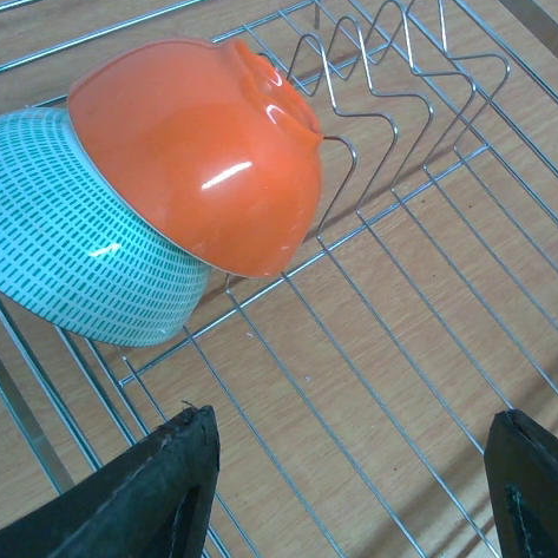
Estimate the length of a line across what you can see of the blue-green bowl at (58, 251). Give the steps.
Actual size ≈ 4.7 cm
Edge pixels: (6, 295), (115, 192)
Size in pixels = √((115 − 6)² + (295 − 192)²) = 150 px
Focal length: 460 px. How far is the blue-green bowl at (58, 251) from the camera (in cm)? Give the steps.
Depth = focal length × actual size / size in pixels = 460 × 4.7 / 150 = 14.4 cm
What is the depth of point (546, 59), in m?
0.413
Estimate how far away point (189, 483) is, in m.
0.080
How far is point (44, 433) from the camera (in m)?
0.232
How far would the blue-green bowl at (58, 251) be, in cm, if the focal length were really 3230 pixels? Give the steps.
Depth = focal length × actual size / size in pixels = 3230 × 4.7 / 150 = 101.2 cm
